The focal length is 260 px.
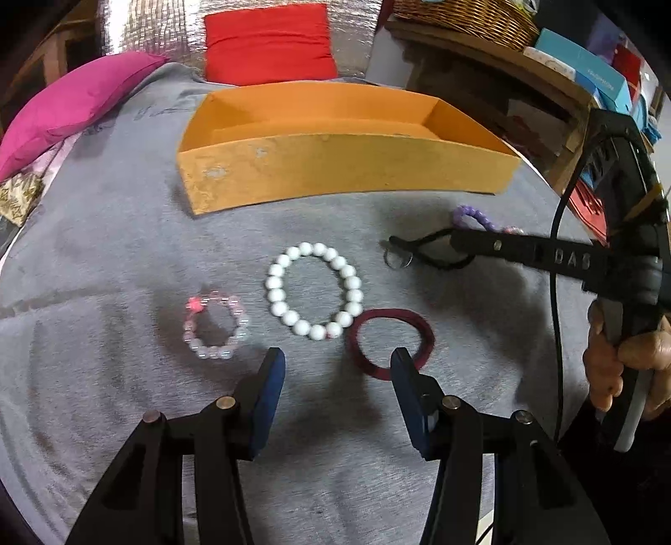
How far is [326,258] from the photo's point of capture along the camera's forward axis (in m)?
0.179

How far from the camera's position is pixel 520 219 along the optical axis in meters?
0.258

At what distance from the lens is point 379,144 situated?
0.183m

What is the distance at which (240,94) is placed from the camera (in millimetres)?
256

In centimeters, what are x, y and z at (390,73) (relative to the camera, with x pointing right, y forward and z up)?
(23.4, 79.8, 91.3)

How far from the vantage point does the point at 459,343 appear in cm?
15.7

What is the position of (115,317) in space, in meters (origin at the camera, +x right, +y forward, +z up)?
(-0.159, 0.135, -0.021)

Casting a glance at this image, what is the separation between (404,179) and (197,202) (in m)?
0.186

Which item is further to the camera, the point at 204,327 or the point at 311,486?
the point at 204,327

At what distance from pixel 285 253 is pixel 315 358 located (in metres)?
0.076

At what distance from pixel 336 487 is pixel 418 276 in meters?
0.150

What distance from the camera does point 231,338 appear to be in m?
0.138

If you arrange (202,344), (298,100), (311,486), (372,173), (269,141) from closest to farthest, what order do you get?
(311,486) → (202,344) → (269,141) → (372,173) → (298,100)

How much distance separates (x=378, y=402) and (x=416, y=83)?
1218mm

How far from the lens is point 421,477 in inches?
4.44

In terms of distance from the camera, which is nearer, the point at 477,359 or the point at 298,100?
the point at 477,359

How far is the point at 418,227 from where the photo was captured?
0.693 ft
